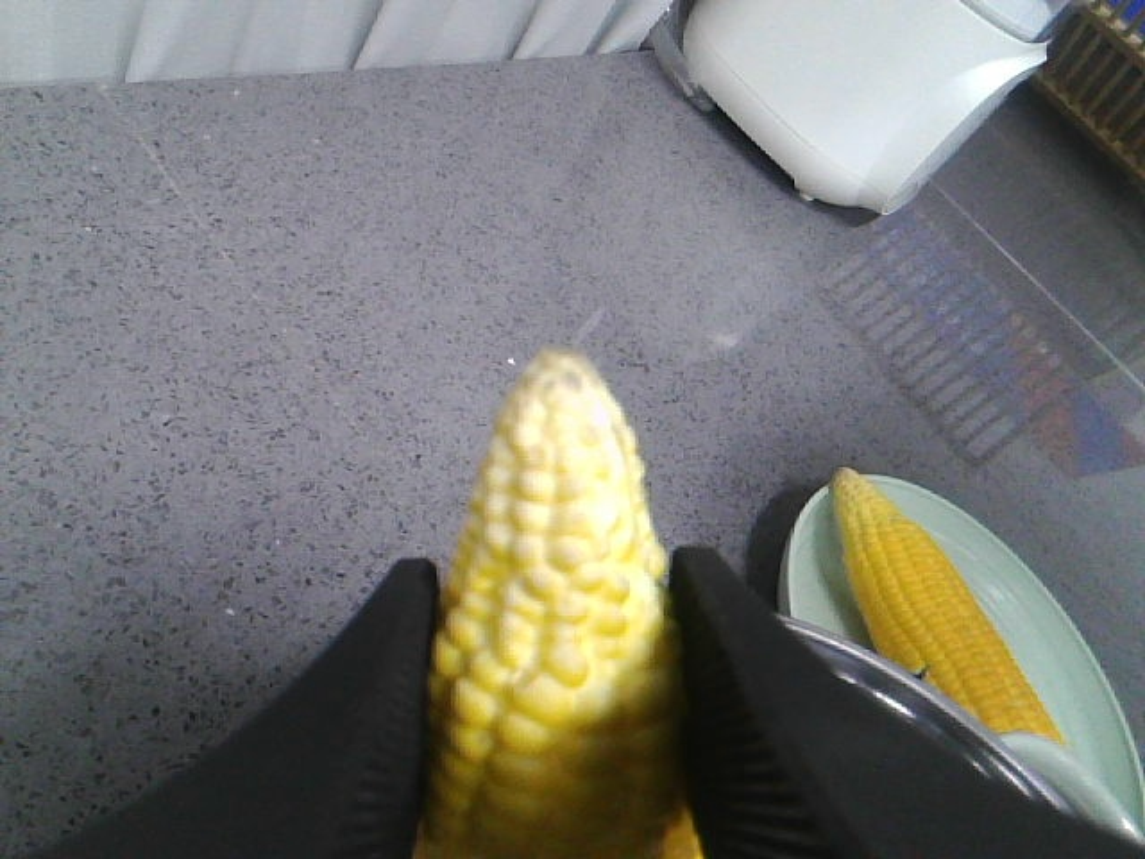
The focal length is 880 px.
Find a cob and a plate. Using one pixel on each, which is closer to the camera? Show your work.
Cob: at (555, 675), depth ≈ 9.8 cm
Plate: at (1056, 657), depth ≈ 42.2 cm
Depths: 9.8 < 42.2
Answer: cob
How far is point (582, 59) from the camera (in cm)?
60.4
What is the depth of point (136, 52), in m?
0.376
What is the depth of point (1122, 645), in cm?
49.2
